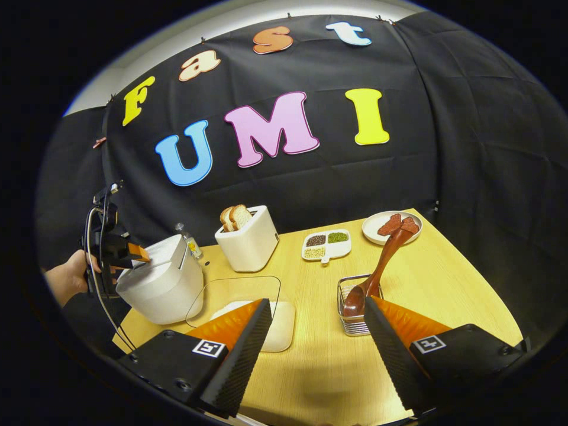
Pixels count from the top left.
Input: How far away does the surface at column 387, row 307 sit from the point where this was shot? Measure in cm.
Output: Approx. 10.0 centimetres
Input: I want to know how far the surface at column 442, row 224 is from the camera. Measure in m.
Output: Approx. 0.738 metres
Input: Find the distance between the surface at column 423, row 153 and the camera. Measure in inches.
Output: Approx. 27.3 inches
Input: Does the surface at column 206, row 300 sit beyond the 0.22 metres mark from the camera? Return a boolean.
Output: True
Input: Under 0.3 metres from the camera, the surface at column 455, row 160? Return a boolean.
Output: False
